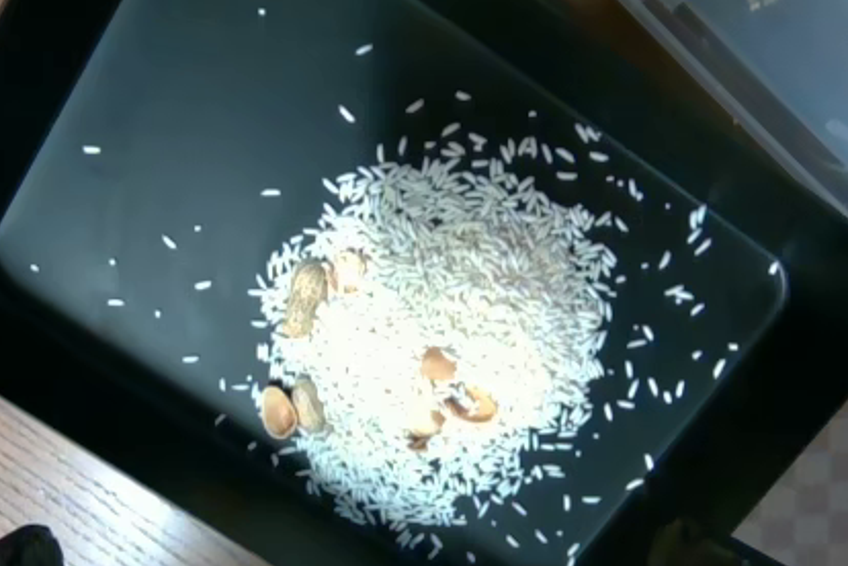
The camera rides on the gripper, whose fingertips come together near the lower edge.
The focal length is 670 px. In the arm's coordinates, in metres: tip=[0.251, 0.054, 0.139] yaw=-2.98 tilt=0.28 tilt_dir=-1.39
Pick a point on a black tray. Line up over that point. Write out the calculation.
Black tray: pixel (218, 83)
Going straight down, the gripper lands at: (353, 347)
Error right in the picture ≈ -0.047 m
Error up in the picture ≈ 0.091 m
Picture right, in the arm's axes = (cos(yaw), sin(yaw)) = (cos(-2.98), sin(-2.98)) = (-0.987, -0.161)
Picture up, in the arm's axes = (-sin(yaw), cos(yaw)) = (0.161, -0.987)
Move = error right * picture right + error up * picture up = -0.047 * (-0.987, -0.161) + 0.091 * (0.161, -0.987) = (0.061, -0.082) m
Goal = tip + move = (0.251, 0.054) + (0.061, -0.082) = (0.312, -0.028) m
Length of the move = sqrt(0.061^2 + (-0.082)^2) = 0.102 m
Lined up to begin with (within 0.02 m)? 0.102 >= 0.02, so no
